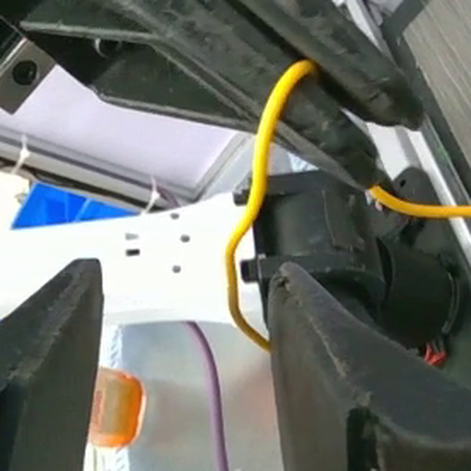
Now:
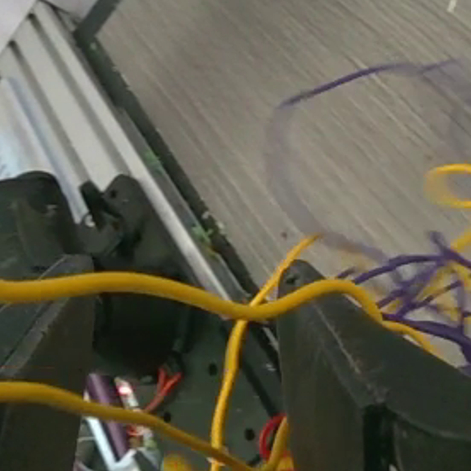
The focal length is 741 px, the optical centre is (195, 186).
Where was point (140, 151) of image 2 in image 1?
[432, 144]
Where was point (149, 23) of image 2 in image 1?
[454, 26]
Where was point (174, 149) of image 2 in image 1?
[465, 148]
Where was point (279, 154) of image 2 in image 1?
out of view
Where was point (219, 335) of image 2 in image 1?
out of view
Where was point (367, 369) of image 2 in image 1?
on the gripper
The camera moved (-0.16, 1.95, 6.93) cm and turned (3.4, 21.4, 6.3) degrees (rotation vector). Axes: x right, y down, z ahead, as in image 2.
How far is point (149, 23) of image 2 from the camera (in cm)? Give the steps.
Match in image 1: (454, 26)
Lens distortion: small
Without the rotation = (454, 26) rotated by (-3.4, -21.4, -6.3) degrees = (151, 68)
Disparity in y = 68 - 23 = 45 px
Pixels from centre = 68 - 186 = -118 px
Depth = (focal length * move down - pixels from centre * move ahead) / disparity = (741 * 1.95 - (-118) * 6.93) / 45 = (1444.95 - (-817.74)) / 45 = 2262.69 / 45 = 50.3 cm
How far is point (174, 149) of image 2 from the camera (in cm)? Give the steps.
Match in image 1: (465, 148)
Lens distortion: small
Without the rotation = (465, 148) rotated by (-3.4, -21.4, -6.3) degrees = (174, 181)
Disparity in y = 181 - 149 = 32 px
Pixels from centre = 181 - 186 = -5 px
Depth = (focal length * move down - pixels from centre * move ahead) / disparity = (741 * 1.95 - (-5) * 6.93) / 32 = (1444.95 - (-34.65)) / 32 = 1479.6 / 32 = 46.2 cm
